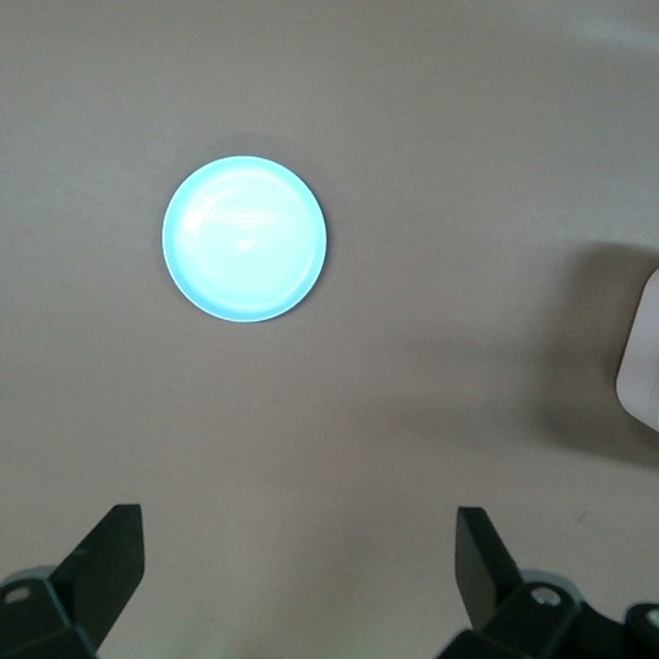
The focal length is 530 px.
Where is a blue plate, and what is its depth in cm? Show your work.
Position in the image: (246, 239)
Endpoints: (162, 239), (326, 239)
Size in the image = 326 − 162 = 164 px
Physical size ≈ 18.4 cm
Distance = focal length × physical size / size in the image = 530 × 18.4 / 164 = 59.5 cm
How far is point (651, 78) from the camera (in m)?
0.593
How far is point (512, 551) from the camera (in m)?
0.670
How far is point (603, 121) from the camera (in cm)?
59.9
